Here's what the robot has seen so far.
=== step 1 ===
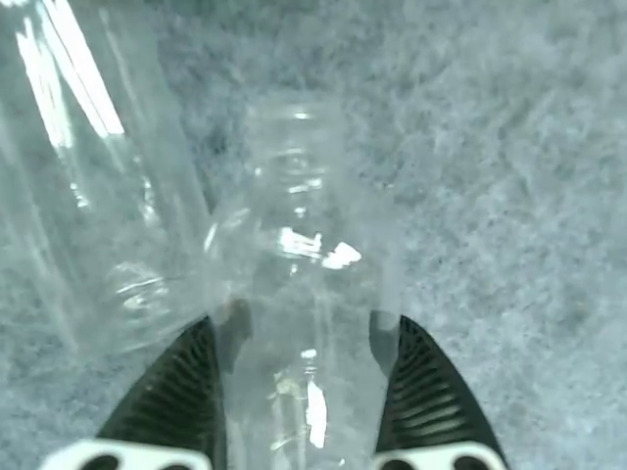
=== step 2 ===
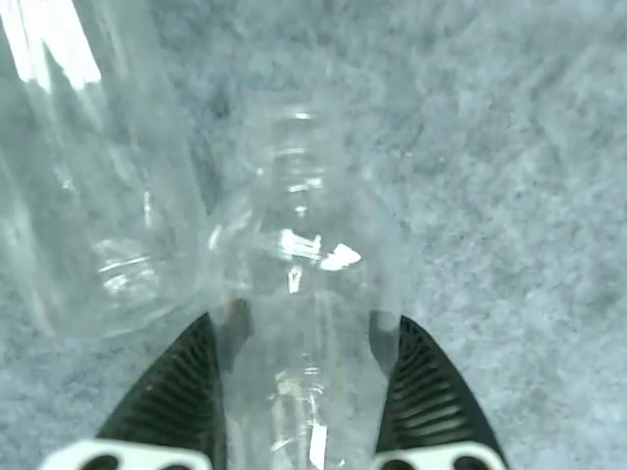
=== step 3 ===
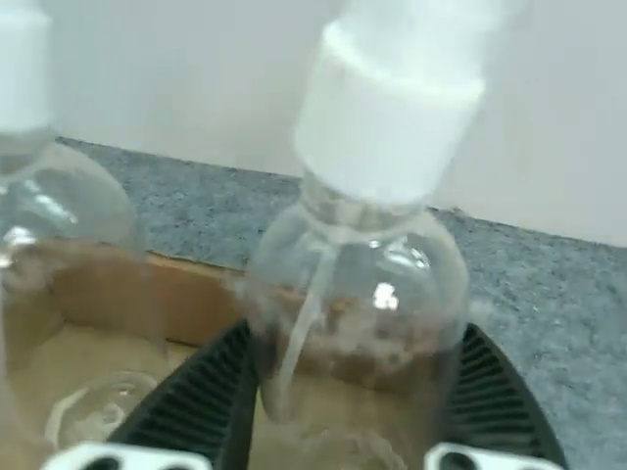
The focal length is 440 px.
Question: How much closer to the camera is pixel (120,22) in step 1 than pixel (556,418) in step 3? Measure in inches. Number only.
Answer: 1.9

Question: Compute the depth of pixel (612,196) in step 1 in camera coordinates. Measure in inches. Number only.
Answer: 4.9

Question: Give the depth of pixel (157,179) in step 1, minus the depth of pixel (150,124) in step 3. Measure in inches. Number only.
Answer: -5.1

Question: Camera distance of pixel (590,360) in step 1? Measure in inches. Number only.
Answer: 5.5

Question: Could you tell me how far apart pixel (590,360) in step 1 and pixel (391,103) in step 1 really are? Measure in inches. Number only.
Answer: 4.0

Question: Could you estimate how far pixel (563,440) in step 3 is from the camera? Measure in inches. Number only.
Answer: 6.0

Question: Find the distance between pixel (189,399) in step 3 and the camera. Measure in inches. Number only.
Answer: 3.5

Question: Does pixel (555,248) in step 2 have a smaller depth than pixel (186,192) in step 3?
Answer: Yes

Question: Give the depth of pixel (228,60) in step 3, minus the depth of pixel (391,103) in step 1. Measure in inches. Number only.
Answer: 4.1

